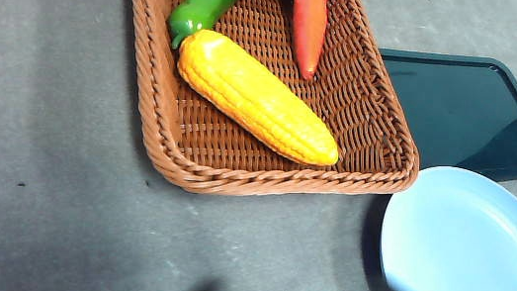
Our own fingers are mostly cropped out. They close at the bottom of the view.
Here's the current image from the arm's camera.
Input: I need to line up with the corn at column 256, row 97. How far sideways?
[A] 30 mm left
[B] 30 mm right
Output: A
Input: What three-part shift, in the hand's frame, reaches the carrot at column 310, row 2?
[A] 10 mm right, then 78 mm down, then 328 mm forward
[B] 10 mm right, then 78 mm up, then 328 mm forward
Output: B
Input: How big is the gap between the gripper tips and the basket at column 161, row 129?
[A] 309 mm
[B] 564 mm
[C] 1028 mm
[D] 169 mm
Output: D
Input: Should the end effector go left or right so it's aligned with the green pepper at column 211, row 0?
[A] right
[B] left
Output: B
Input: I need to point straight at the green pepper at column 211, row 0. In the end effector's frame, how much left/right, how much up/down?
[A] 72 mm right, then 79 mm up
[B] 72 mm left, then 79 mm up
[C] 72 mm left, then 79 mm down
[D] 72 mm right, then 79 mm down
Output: B
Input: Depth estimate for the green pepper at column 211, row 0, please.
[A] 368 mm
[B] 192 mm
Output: A
